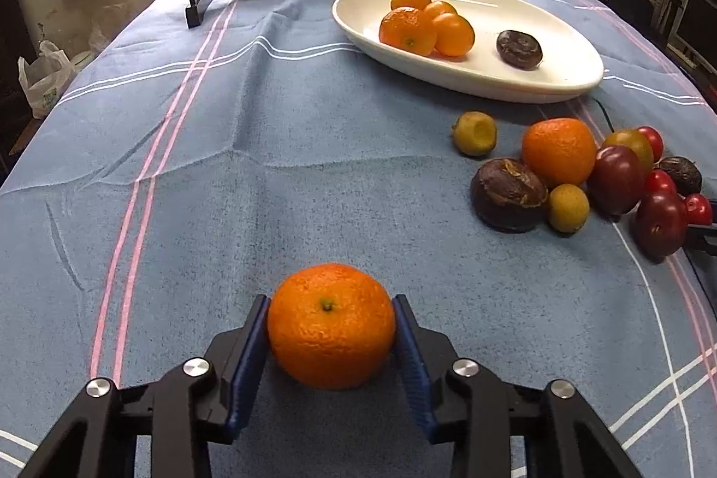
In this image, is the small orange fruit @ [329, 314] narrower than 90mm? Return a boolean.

true

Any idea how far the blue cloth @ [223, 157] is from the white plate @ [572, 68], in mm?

~309mm

